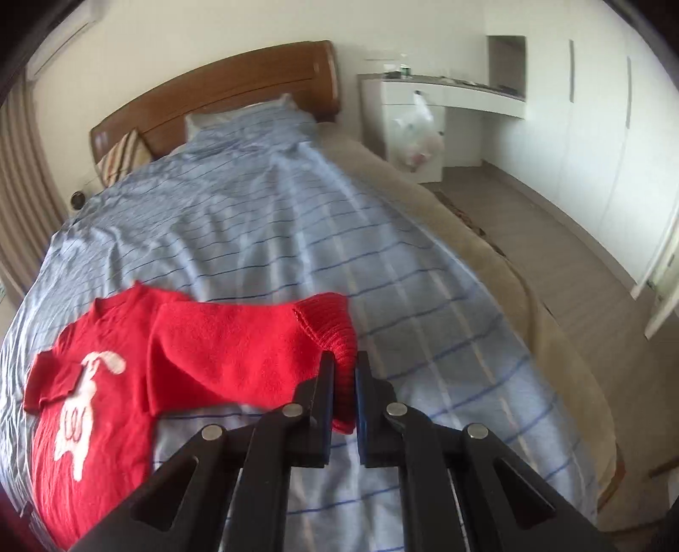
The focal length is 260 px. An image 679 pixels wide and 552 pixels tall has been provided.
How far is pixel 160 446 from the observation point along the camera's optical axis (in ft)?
0.587

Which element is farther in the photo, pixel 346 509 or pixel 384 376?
pixel 384 376

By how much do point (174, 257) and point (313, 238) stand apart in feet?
0.887

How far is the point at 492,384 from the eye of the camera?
200 millimetres

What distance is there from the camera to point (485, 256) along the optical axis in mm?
370

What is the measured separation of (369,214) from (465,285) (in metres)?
0.182

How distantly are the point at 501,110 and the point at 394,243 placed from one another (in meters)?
1.818

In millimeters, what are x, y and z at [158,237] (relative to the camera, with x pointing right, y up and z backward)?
(-419, 124, -480)

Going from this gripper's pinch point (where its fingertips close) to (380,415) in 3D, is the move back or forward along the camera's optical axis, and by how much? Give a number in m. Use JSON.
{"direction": "back", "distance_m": 0.054}

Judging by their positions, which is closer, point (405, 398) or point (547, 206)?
point (405, 398)

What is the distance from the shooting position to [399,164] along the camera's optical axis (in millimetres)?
1420

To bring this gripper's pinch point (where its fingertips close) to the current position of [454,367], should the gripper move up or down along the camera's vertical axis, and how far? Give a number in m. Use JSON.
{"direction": "down", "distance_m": 0.033}

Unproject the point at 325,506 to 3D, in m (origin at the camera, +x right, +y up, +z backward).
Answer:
(-0.013, -0.168, -0.154)

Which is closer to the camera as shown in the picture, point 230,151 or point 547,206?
point 230,151

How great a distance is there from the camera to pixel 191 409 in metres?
0.215

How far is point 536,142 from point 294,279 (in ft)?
6.652

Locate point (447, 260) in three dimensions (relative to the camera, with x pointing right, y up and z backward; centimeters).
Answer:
(13.5, 4.0, -31.4)

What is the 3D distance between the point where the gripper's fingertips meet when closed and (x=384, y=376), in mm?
114

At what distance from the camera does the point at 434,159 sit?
142.9 centimetres

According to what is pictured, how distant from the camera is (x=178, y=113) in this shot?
1112 millimetres

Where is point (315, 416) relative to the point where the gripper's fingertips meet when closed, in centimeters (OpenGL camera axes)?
(-0.9, -0.2, 5.5)

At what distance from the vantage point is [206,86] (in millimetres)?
1065

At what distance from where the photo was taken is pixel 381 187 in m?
0.613

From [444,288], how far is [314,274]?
6.22 inches

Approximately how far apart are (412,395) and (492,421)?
0.252 feet

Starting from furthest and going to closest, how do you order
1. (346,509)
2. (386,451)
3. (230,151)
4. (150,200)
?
1. (230,151)
2. (150,200)
3. (346,509)
4. (386,451)

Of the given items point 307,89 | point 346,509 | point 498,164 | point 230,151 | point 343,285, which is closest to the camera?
point 346,509
